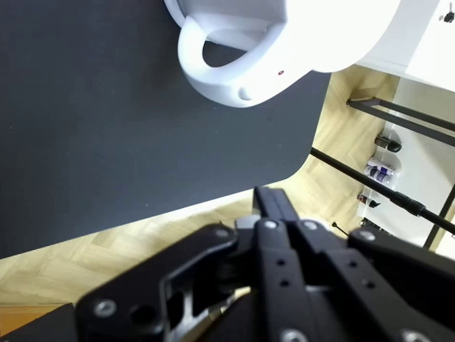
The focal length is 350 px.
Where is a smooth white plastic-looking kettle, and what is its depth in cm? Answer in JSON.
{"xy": [299, 36], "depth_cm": 23.5}
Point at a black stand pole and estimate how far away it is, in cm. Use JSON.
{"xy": [401, 200], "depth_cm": 92.6}
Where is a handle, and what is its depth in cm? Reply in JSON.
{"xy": [241, 83], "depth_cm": 24.7}
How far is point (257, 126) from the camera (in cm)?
50.9
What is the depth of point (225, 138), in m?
0.488
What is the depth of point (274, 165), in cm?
57.7
